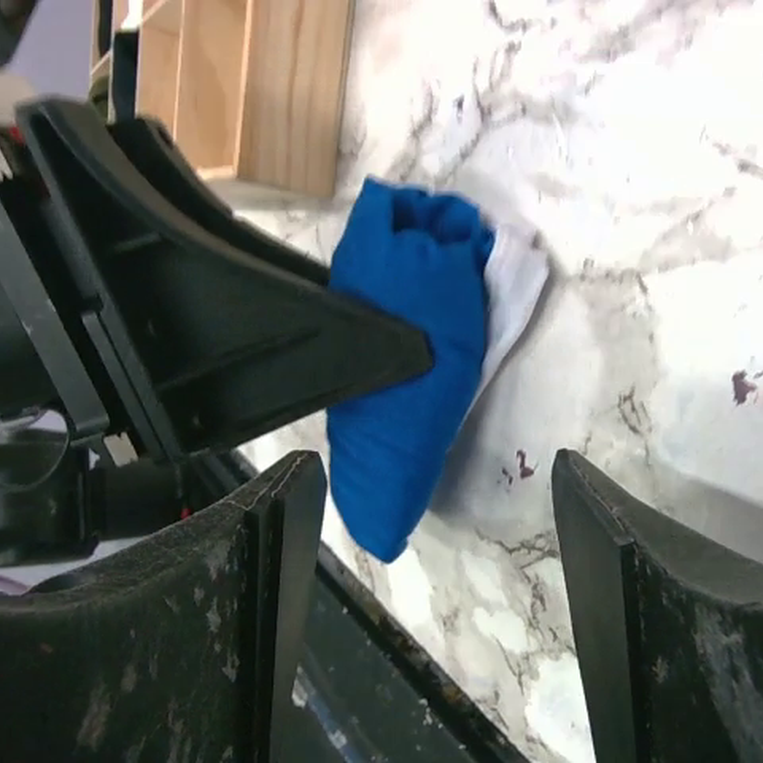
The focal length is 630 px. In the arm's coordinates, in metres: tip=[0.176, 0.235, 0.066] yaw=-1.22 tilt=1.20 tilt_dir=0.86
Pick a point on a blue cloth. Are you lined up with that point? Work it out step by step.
Blue cloth: at (414, 250)
Going straight down, the gripper lands at: (595, 459)
Gap right in the image ≈ -0.030 m
Gap up in the image ≈ 0.063 m
Image right, in the arm's axes = (cos(yaw), sin(yaw)) = (cos(-1.22), sin(-1.22)) = (0.344, -0.939)
Image up, in the arm's axes = (-sin(yaw), cos(yaw)) = (0.939, 0.344)
Move = gap right · image right + gap up · image up = -0.030 · (0.344, -0.939) + 0.063 · (0.939, 0.344) = (0.049, 0.050) m
Target = tip + move = (0.176, 0.235) + (0.049, 0.050) = (0.225, 0.285) m
Length of the move = √(0.049² + 0.050²) = 0.070 m
Lined up (within 0.02 m)? 0.070 ≥ 0.02, so no
